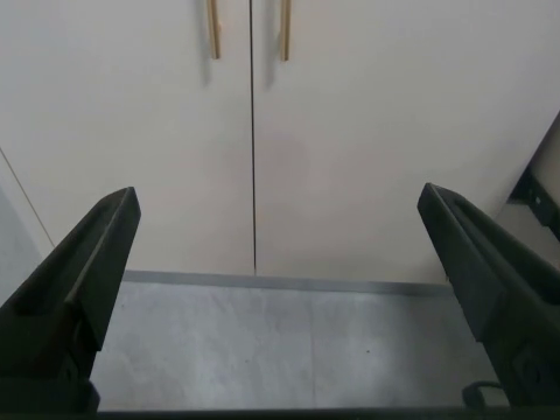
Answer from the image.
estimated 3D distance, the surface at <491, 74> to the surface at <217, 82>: 347 millimeters
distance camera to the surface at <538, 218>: 576 millimeters
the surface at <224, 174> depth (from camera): 604 millimeters
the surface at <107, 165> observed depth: 592 millimeters
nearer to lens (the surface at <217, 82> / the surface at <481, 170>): the surface at <217, 82>
